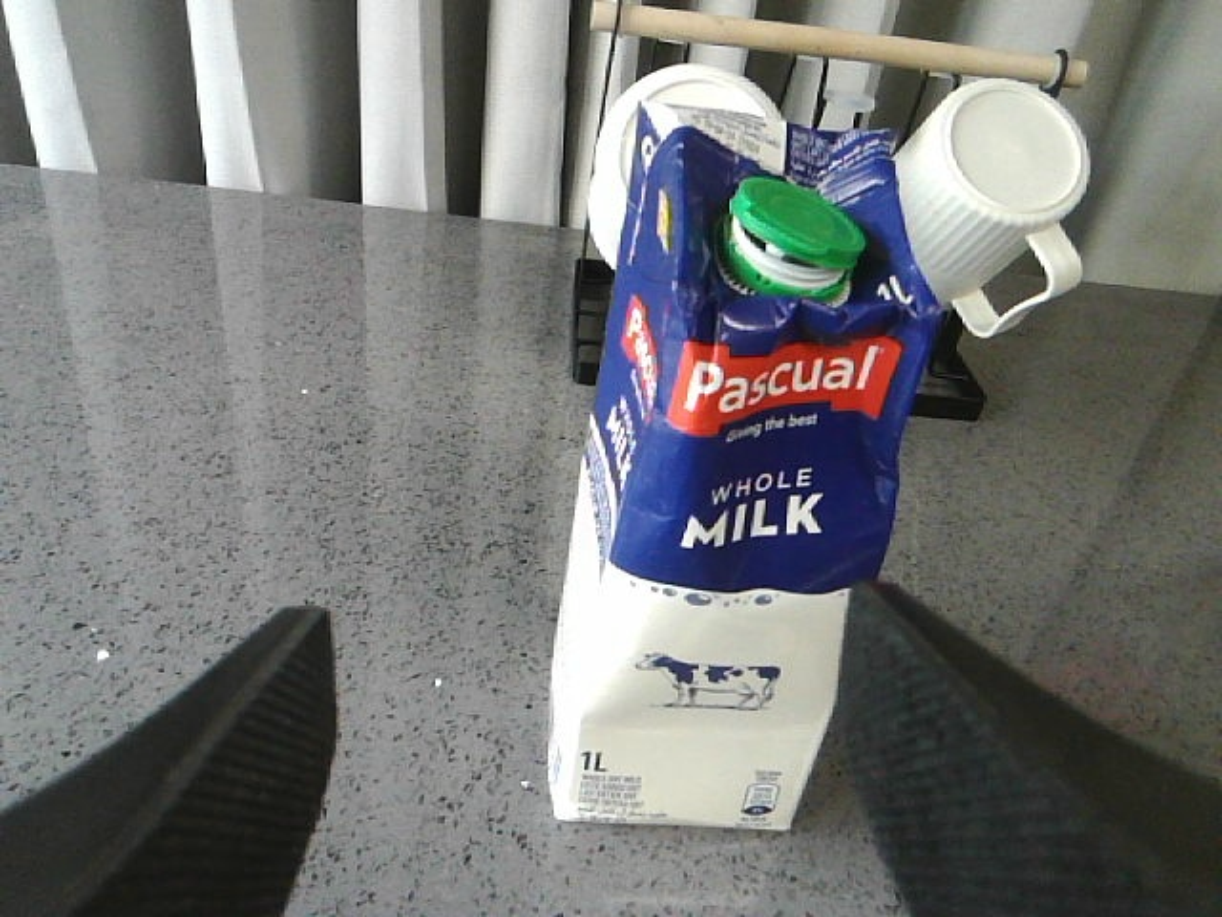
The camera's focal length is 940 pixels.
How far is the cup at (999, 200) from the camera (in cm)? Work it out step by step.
True span ≈ 10.0 cm
Edges: (939, 105), (1059, 293)
Span in the image = √((1059 - 939)² + (293 - 105)²) = 223 px
Distance from the camera = focal length · true span / span in the image = 940 · 10.0 / 223 = 42.2 cm
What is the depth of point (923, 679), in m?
0.093
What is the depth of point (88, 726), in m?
0.299
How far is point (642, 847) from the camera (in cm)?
28.6
